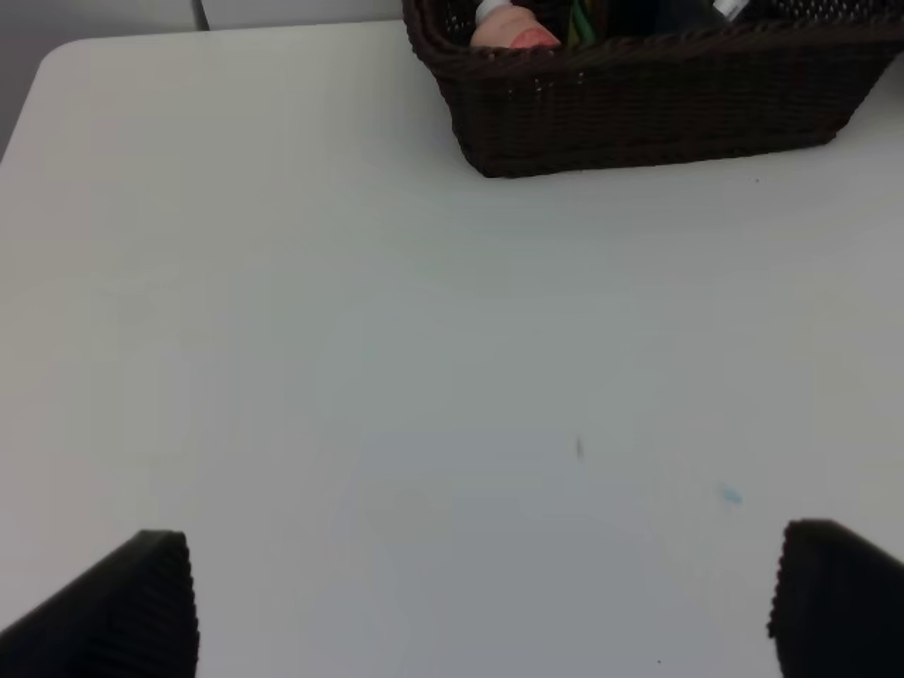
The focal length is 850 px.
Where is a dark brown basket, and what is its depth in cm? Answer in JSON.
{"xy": [649, 100], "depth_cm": 46.3}
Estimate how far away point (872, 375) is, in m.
0.432
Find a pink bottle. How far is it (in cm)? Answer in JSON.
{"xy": [509, 24], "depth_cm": 49.1}
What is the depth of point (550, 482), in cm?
39.4
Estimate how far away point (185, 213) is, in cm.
50.5
